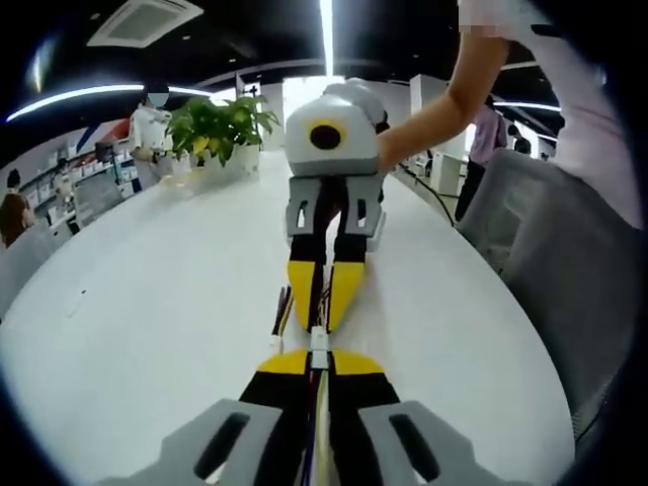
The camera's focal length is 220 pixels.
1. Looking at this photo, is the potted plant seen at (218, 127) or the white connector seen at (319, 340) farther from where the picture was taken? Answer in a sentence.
Comparing the potted plant seen at (218, 127) with the white connector seen at (319, 340), the object at greater depth is the potted plant.
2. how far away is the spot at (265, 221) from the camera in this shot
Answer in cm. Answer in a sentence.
The camera is separated from the spot at (265, 221) by 34.1 centimeters.
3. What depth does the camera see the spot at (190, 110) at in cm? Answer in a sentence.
The distance from the camera to the spot at (190, 110) is 45.8 centimeters.
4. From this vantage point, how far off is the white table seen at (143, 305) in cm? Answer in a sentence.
The z-distance from the camera to the white table seen at (143, 305) is 16.9 centimeters.
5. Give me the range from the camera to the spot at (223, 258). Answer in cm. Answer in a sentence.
Relative to the camera, the spot at (223, 258) sits at a depth of 24.9 centimeters.
